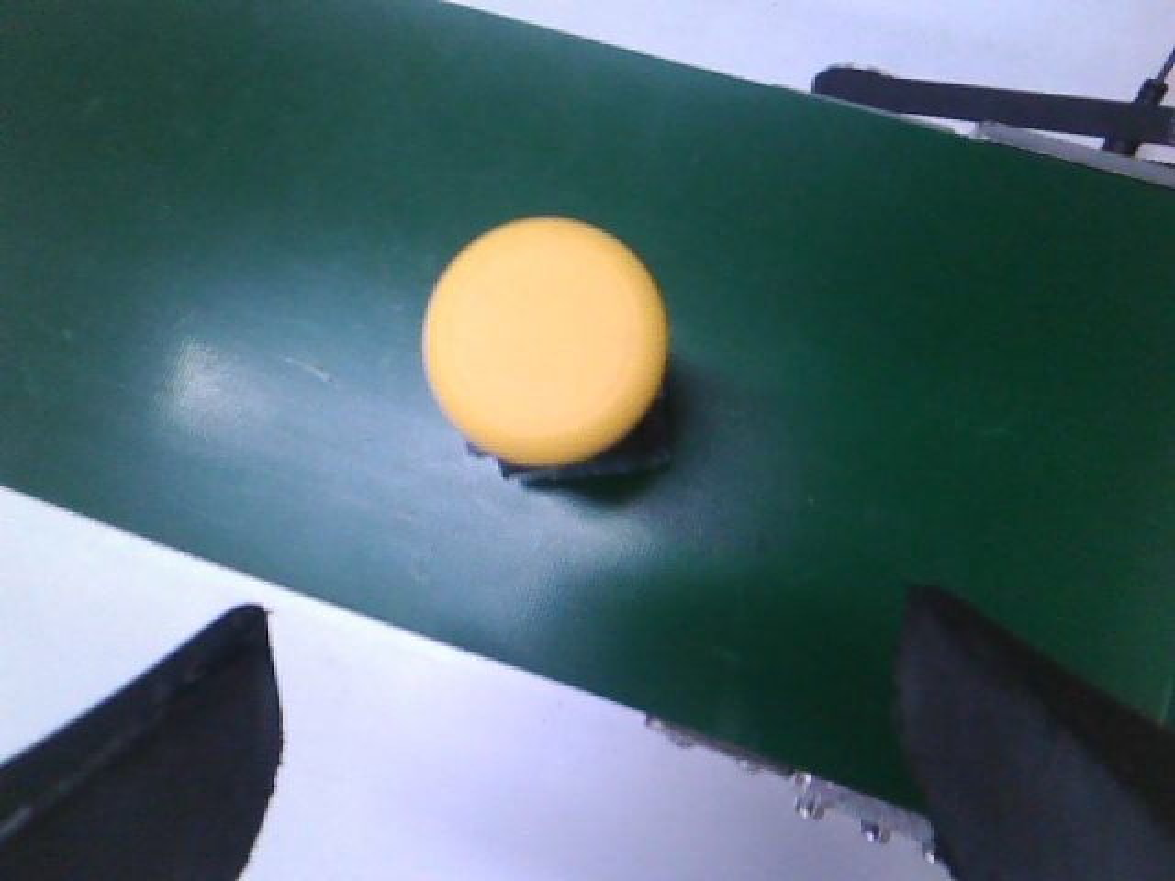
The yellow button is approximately 39mm in width.
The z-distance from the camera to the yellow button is 140mm.
